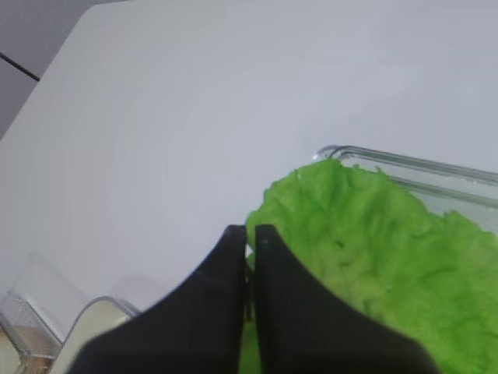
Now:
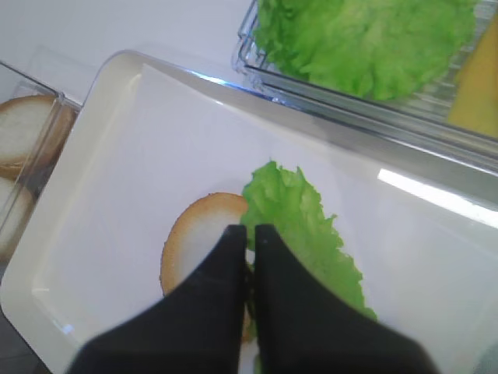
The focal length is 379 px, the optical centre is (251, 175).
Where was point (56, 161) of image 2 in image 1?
out of view
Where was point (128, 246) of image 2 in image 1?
out of view
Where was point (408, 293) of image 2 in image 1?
out of view
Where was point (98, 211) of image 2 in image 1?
out of view
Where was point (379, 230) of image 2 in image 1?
out of view
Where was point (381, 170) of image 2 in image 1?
out of view
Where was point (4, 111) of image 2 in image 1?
out of view
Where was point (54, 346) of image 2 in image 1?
out of view
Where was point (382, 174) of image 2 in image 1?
out of view
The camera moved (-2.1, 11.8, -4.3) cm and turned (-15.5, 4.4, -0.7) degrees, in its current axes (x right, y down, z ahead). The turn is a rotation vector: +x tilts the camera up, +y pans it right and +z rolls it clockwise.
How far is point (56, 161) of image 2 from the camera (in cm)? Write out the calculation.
In image 1: out of view, so can't triangulate
Depth by eye ≈ 34.7 cm
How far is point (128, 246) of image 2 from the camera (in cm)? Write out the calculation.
In image 1: out of view, so can't triangulate
Depth by eye ≈ 31.3 cm
